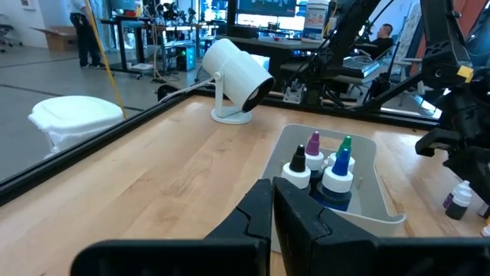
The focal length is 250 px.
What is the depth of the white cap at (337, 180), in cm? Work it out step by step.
Actual size ≈ 2.7 cm
Edge pixels: (323, 176), (350, 184)
Apparent size = √((350 − 323)² + (184 − 176)²) = 28 px
Depth = focal length × actual size / apparent size = 250 × 2.7 / 28 = 24.1 cm
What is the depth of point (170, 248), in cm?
3.5
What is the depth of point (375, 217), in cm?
28.5
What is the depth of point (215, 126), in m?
0.574
